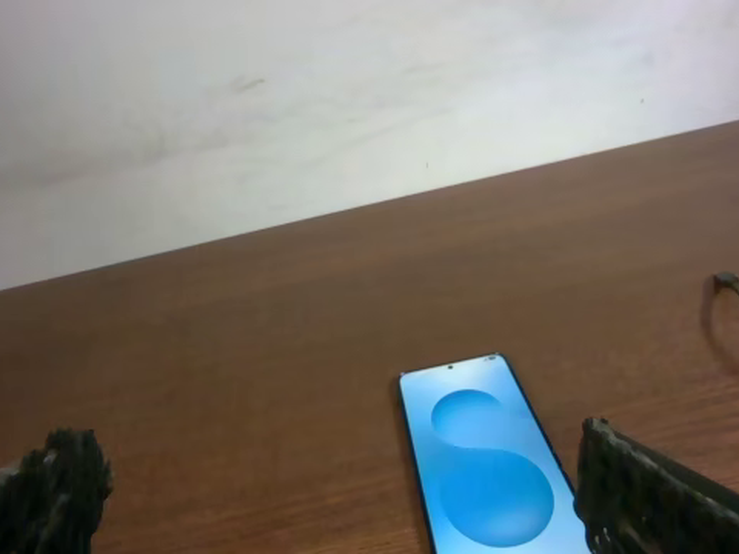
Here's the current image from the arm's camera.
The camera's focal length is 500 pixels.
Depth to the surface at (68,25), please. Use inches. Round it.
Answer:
19in
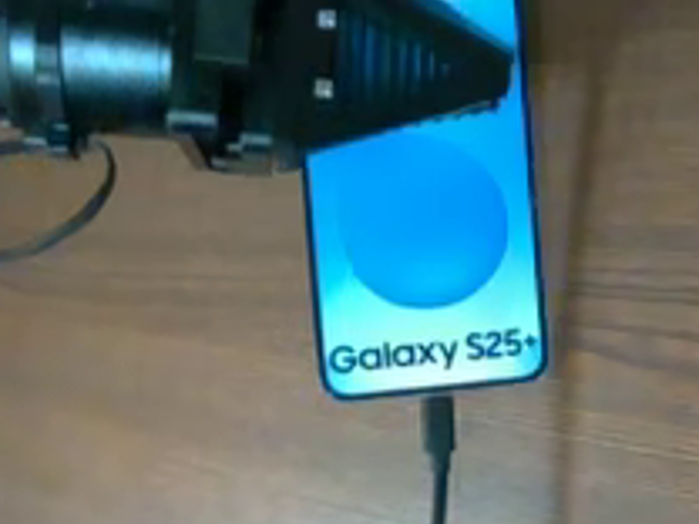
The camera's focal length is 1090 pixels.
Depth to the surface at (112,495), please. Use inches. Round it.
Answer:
21in
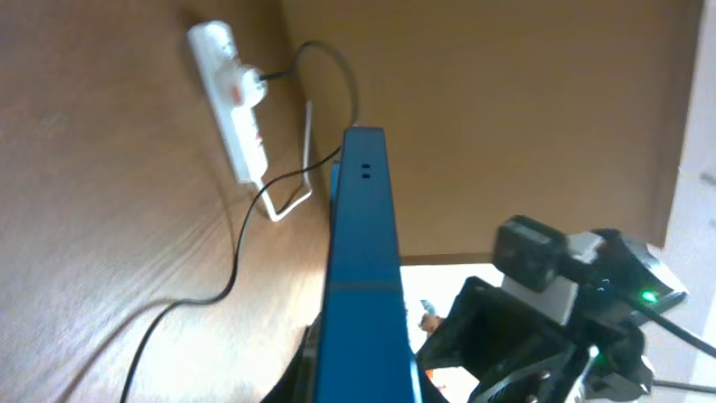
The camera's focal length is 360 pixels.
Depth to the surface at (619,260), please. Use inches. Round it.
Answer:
11in
